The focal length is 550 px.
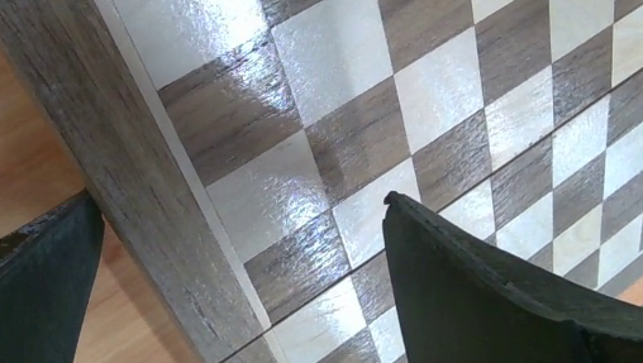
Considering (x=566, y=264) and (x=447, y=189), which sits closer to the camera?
(x=447, y=189)

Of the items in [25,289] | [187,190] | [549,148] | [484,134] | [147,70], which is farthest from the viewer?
[549,148]

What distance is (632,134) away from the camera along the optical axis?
268 mm

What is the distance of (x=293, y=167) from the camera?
0.162 meters

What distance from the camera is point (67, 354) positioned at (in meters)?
0.116

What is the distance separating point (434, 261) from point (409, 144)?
77 millimetres

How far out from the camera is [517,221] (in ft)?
0.805

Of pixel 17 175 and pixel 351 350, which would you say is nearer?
pixel 17 175

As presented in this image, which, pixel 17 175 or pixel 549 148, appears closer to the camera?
pixel 17 175

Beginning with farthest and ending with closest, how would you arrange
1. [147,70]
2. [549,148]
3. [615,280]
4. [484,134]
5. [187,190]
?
[615,280] → [549,148] → [484,134] → [187,190] → [147,70]

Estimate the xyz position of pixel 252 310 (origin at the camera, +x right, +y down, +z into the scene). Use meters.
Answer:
(-0.023, 0.041, 0.179)

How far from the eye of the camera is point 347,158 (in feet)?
0.567

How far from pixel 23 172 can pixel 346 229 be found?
0.102 metres

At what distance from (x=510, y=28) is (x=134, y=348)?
0.165 metres

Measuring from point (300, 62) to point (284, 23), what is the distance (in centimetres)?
1.3

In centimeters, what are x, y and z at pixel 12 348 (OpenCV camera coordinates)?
(-5.1, 2.8, 8.7)

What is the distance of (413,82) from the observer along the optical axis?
0.175m

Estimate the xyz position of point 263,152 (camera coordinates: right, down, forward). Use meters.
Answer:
(-0.017, -0.008, 0.154)

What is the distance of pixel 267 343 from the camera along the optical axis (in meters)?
0.190

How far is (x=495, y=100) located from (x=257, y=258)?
0.101 metres

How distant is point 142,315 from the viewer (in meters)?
0.175

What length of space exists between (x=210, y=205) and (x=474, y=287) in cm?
7.9

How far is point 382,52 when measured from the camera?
0.162m
